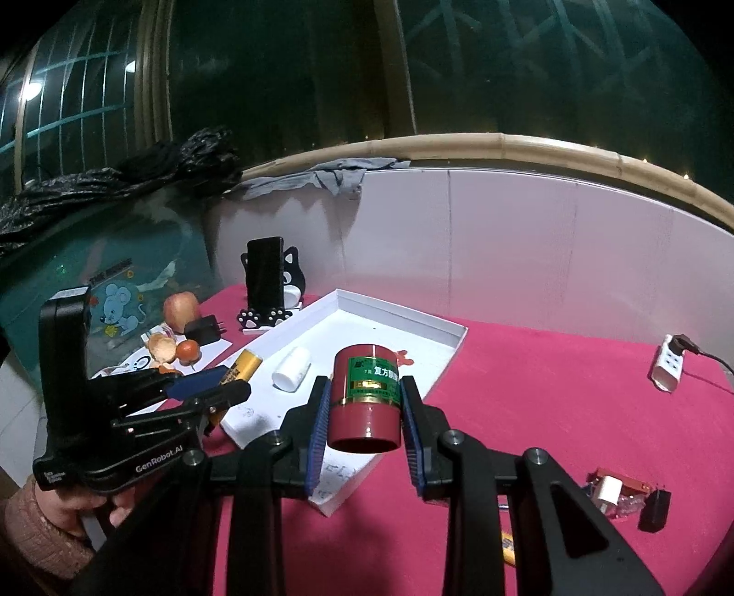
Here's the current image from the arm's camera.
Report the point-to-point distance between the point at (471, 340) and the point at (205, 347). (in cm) 46.3
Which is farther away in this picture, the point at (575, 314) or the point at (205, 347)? point at (205, 347)
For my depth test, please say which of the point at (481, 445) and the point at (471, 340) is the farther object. point at (471, 340)
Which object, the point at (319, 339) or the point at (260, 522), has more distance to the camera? point at (319, 339)
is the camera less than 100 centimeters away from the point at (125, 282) Yes
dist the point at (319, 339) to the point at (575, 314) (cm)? 43.3
